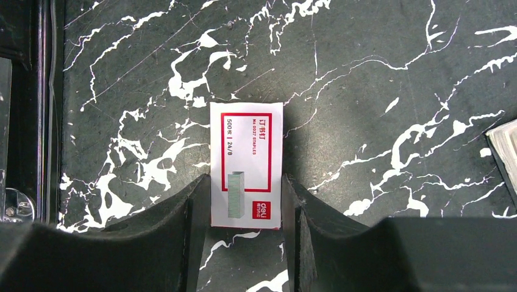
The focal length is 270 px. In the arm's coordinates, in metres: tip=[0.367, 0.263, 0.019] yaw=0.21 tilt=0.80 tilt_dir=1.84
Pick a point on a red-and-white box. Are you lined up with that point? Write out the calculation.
Red-and-white box: at (246, 123)
Where the gripper would land if lowered straight down: (245, 179)
Offset right in the picture ~ 0.002 m
Offset up in the picture ~ 0.032 m
Picture right, in the arm's axes = (cos(yaw), sin(yaw)) = (cos(0.21), sin(0.21)) = (0.978, 0.208)
Picture up, in the arm's axes = (-sin(yaw), cos(yaw)) = (-0.208, 0.978)
Move = offset right * picture right + offset up * picture up = 0.002 * (0.978, 0.208) + 0.032 * (-0.208, 0.978) = (-0.005, 0.032) m
Goal = tip + move = (0.367, 0.263) + (-0.005, 0.032) = (0.362, 0.295) m
Distance to move = sqrt((-0.005)**2 + 0.032**2) = 0.032 m
Lined up (within 0.02 m)? 0.032 >= 0.02, so no
